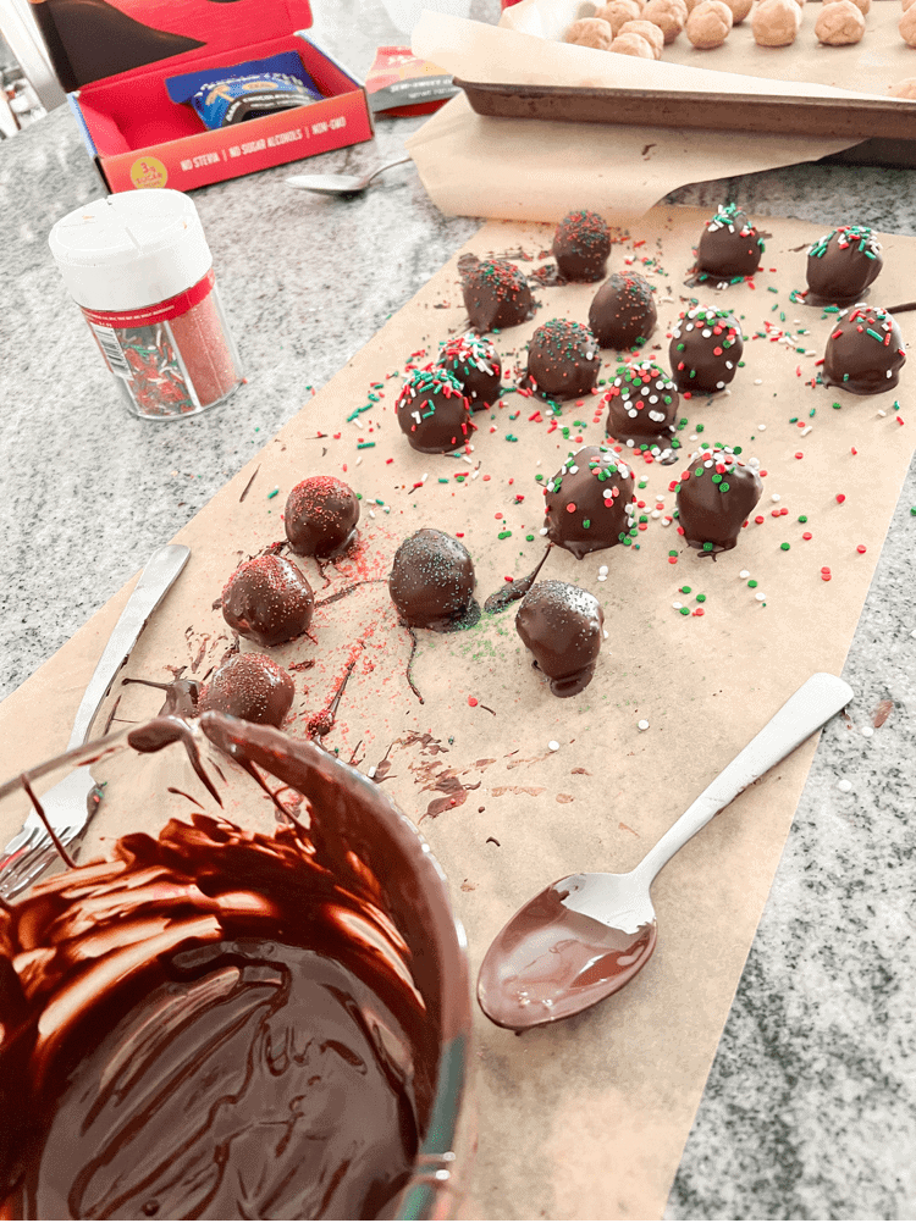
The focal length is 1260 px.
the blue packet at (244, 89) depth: 74 centimeters
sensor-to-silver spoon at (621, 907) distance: 38 centimeters
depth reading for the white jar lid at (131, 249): 49 centimeters
